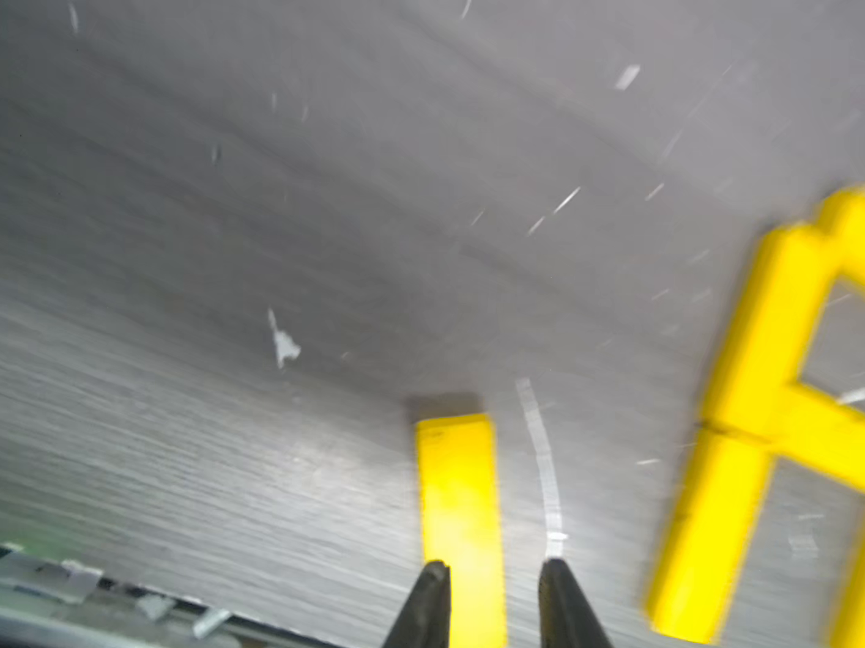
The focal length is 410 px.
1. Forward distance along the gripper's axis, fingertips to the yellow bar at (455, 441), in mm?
58
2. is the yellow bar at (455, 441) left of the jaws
yes
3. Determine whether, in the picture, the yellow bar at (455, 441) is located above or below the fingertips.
above
